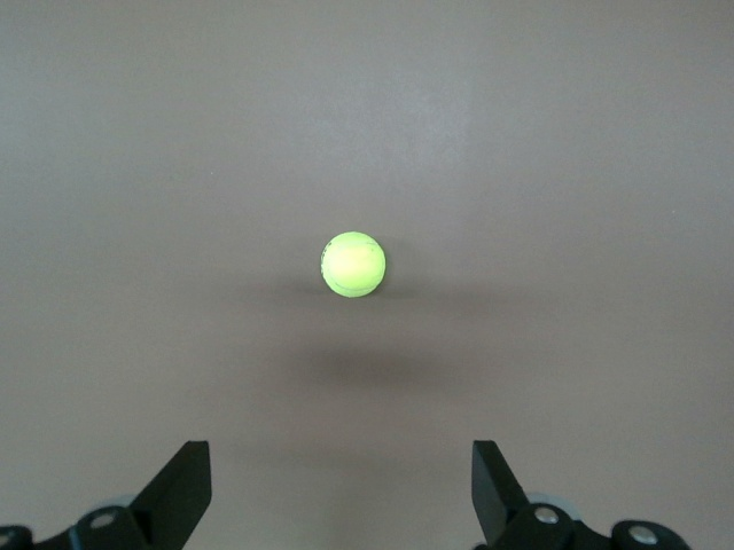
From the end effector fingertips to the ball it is 11.2 in.
